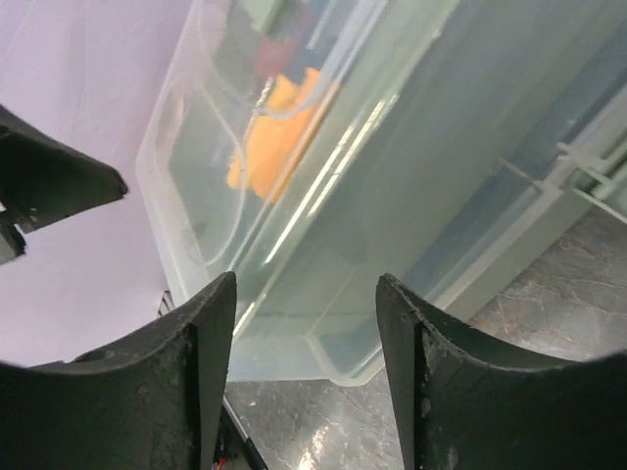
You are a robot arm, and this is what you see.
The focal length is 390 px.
Question: For this image, determine the depth of the spot at column 181, row 391.
A) 8.4 cm
B) 13.9 cm
C) 23.0 cm
Answer: A

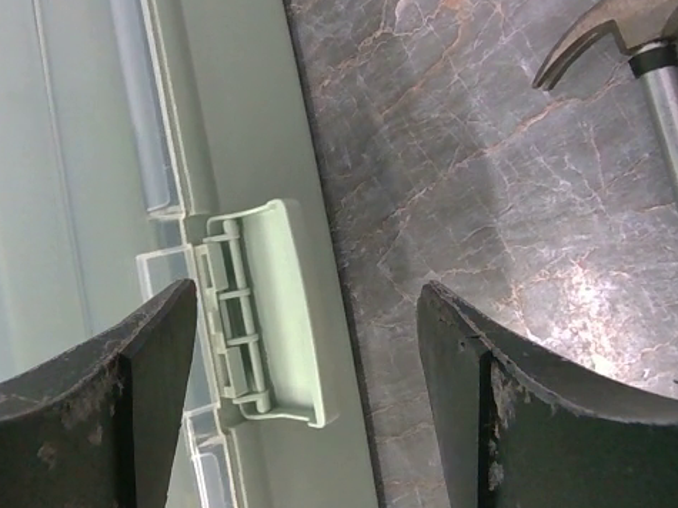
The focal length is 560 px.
Question: For this image, determine the depth of the spot at column 634, row 404.
A) 18.2 cm
B) 28.9 cm
C) 11.5 cm
D) 7.2 cm
Answer: D

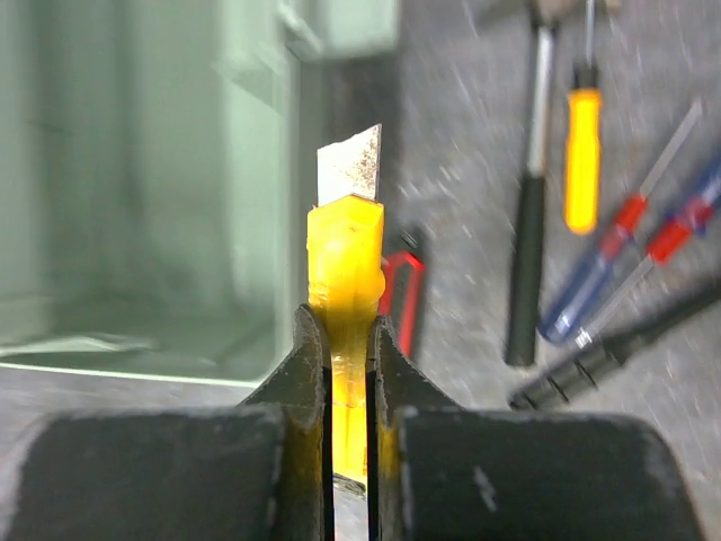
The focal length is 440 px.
Question: For this image, determine the depth of the spot at column 517, row 472.
A) 3.2 cm
B) 5.5 cm
Answer: A

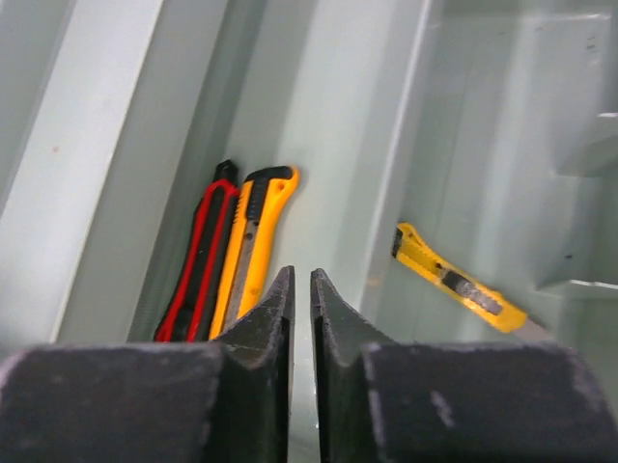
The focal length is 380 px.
Question: For this image, determine the depth of the spot at column 598, row 199.
A) 99.2 cm
B) 65.8 cm
C) 28.9 cm
D) 43.6 cm
Answer: C

